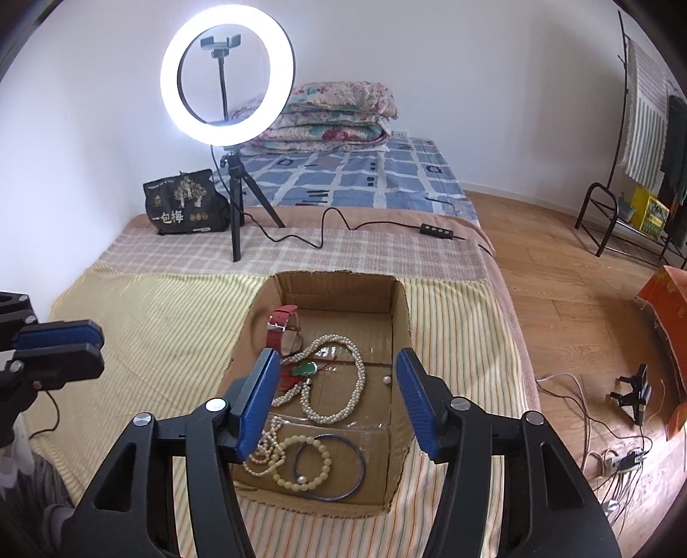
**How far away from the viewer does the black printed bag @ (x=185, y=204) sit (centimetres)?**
That's 51.5 centimetres.

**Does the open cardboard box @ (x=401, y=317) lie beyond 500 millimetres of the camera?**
nope

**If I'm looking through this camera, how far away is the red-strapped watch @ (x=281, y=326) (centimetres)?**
I'd say 26.9 centimetres.

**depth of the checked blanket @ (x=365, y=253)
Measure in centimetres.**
46.0 centimetres or so.

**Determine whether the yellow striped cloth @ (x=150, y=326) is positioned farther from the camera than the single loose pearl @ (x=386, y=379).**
yep

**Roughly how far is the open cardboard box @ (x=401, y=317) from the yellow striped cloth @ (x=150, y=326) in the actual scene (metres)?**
About 0.385 metres apart.

